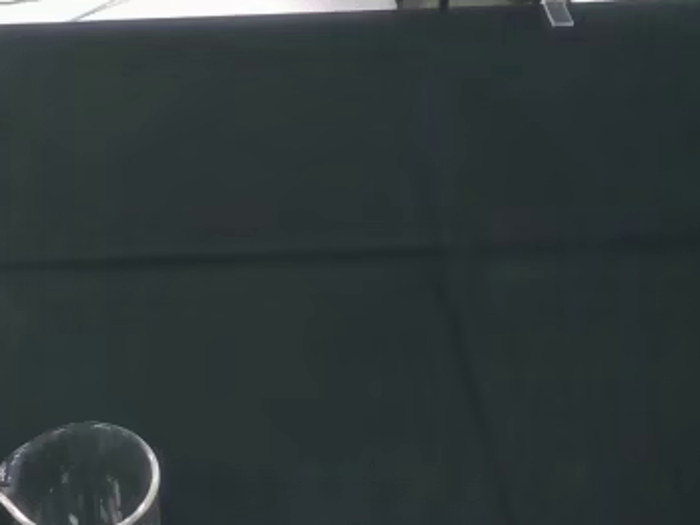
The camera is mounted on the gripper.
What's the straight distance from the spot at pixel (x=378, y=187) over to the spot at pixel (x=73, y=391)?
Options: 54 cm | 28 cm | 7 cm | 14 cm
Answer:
28 cm
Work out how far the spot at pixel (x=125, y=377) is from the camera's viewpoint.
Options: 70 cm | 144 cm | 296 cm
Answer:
70 cm
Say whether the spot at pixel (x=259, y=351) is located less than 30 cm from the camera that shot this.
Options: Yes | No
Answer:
No
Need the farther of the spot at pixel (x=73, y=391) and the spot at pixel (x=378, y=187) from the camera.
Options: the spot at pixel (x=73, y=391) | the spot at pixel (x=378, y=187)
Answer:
the spot at pixel (x=378, y=187)
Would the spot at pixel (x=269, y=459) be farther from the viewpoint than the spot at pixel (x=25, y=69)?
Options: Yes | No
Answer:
No
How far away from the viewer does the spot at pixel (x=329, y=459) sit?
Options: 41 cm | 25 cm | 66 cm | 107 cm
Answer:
66 cm
